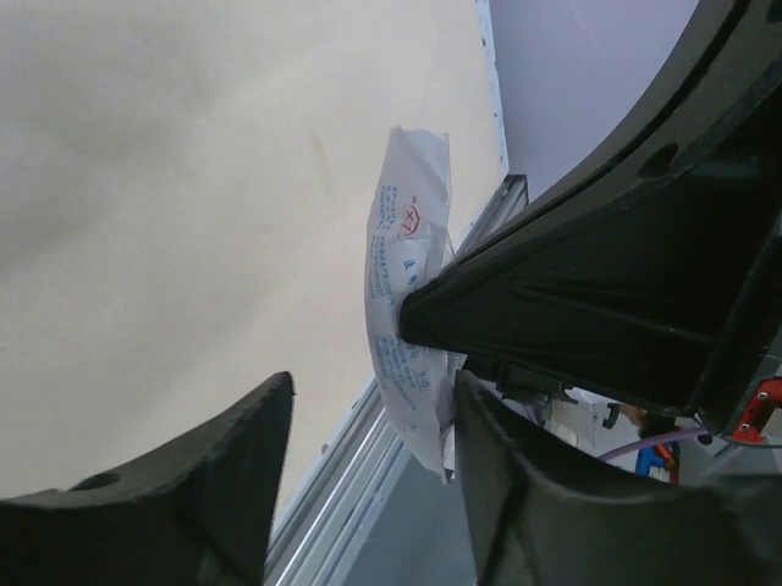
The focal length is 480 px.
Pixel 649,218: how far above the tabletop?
21.5cm
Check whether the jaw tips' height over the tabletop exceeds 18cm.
no
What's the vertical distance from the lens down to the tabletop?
22.4cm
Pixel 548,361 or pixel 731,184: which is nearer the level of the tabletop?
pixel 548,361
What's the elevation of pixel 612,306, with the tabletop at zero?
20.9cm
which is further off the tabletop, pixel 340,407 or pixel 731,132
pixel 731,132
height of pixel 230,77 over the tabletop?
0.0cm
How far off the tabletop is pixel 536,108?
3.0cm
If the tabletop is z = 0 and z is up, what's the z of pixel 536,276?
19.0cm
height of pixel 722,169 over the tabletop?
22.8cm
